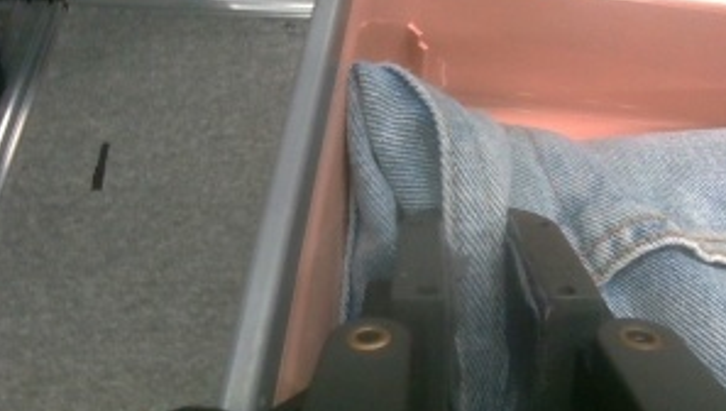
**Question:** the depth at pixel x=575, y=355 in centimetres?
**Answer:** ~7.1 cm

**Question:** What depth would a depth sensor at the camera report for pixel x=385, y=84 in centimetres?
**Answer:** ~9.9 cm

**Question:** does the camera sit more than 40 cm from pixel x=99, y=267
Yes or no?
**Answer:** Yes

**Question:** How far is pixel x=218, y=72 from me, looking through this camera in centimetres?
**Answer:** ~105.8 cm

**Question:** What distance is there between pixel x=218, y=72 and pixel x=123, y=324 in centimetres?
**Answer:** ~49.6 cm

